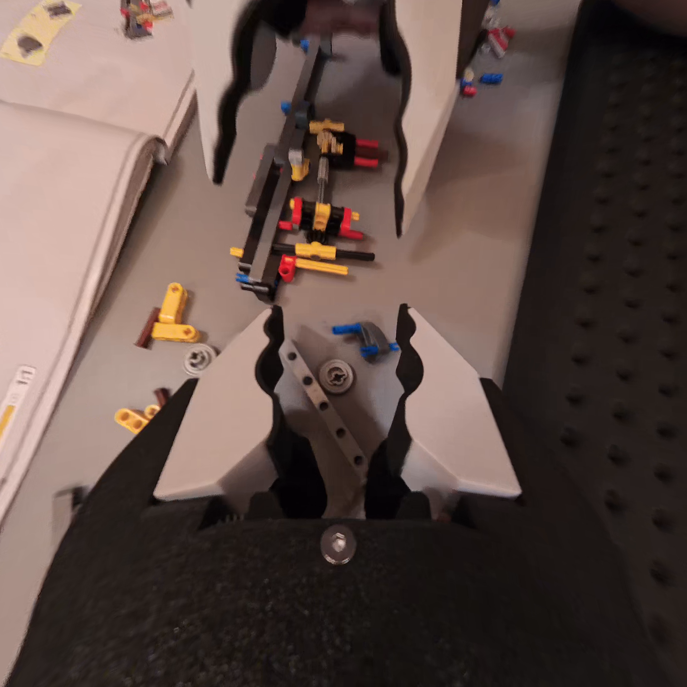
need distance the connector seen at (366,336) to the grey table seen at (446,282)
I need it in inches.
2.7 inches.
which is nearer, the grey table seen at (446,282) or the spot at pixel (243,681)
The spot at pixel (243,681).
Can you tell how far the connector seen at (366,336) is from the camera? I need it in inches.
6.2 inches.
